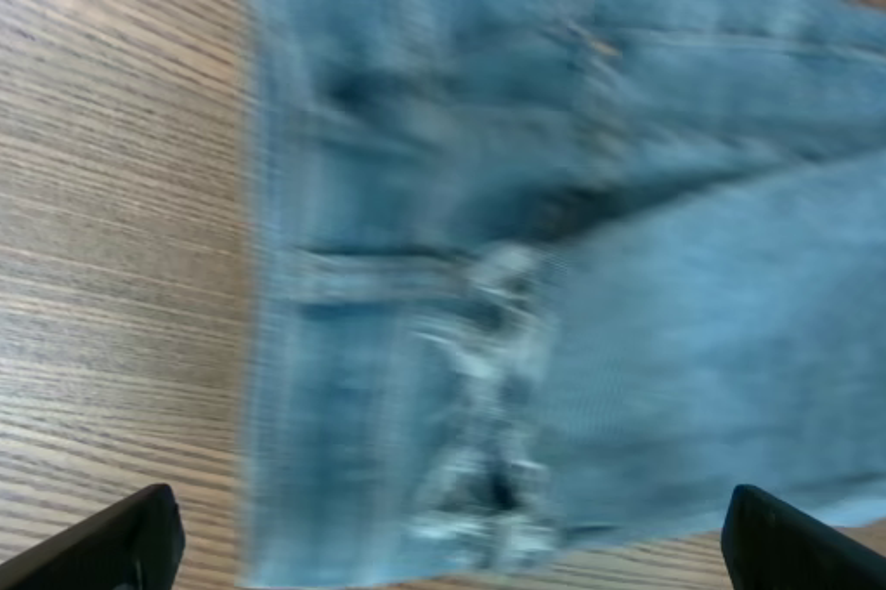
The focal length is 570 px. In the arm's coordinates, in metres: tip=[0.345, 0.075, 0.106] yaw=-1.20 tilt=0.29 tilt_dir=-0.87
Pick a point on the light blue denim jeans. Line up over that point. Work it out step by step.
Light blue denim jeans: at (631, 228)
Where the gripper would land: (366, 292)
Error right in the picture ≈ 0.107 m
Error up in the picture ≈ 0.018 m
Picture right, in the arm's axes = (cos(yaw), sin(yaw)) = (cos(-1.20), sin(-1.20)) = (0.362, -0.932)
Picture up, in the arm's axes = (-sin(yaw), cos(yaw)) = (0.932, 0.362)
Move = error right × picture right + error up × picture up = 0.107 × (0.362, -0.932) + 0.018 × (0.932, 0.362) = (0.056, -0.093) m
Target = tip + move = (0.345, 0.075) + (0.056, -0.093) = (0.401, -0.018) m
Length of the move = √(0.056² + (-0.093)²) = 0.109 m
Lined up to begin with (within 0.02 m)? 0.109 ≥ 0.02, so no
